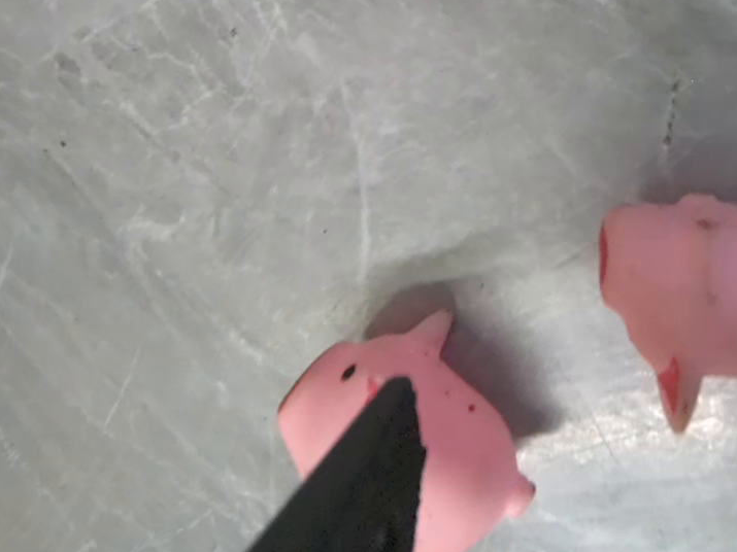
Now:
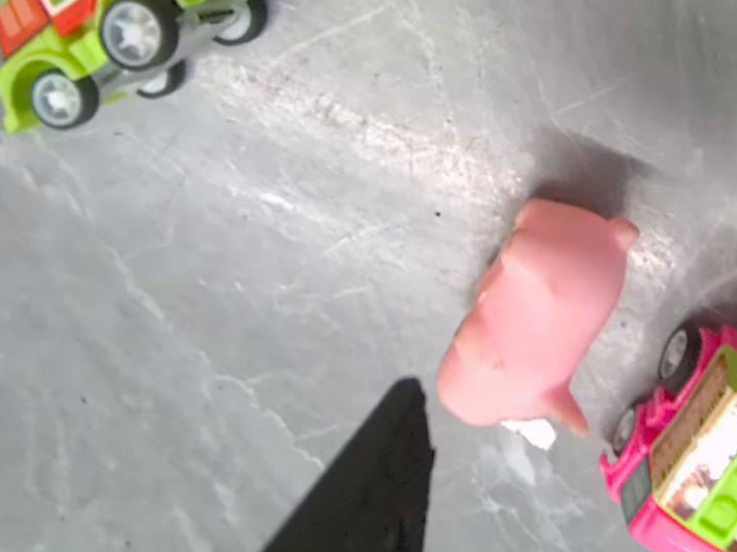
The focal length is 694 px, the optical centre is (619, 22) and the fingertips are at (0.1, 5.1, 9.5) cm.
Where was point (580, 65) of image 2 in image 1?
[100, 372]
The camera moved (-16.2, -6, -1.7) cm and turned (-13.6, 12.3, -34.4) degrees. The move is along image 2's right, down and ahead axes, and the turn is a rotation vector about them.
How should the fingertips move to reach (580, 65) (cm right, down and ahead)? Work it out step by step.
Same point in image 1: (100, 372)
Lens distortion: small
With the camera's turn undone = (100, 372) rotated by (13.6, -12.3, 34.4) degrees = (-237, -208)
Disparity in x = -237 - 580 = -817 px
Pixels from centre = -237 - 619 = -856 px
Depth = (focal length * move right - pixels from centre * move ahead) / disparity = (694 * (-16.2) - (-856) * (-1.7)) / (-817) = (-11242.8 - 1455.2) / (-817) = -12698 / (-817) = 15.5 cm
Right of the camera = (x - centre x) * depth / focal length = (580 - 619) * 15.5 / 694 = -0.9 cm
Down from the camera = (y - centre y) * depth / focal length = (65 - 22) * 15.5 / 694 = 1.0 cm
From the fingertips = (right, down, depth) - fingertips = (-0.9, 1.0, 15.5) - (0.1, 5.1, 9.5) = (-1.0, -4.1, 6.0) cm
Would the fingertips close on that exact spot? no
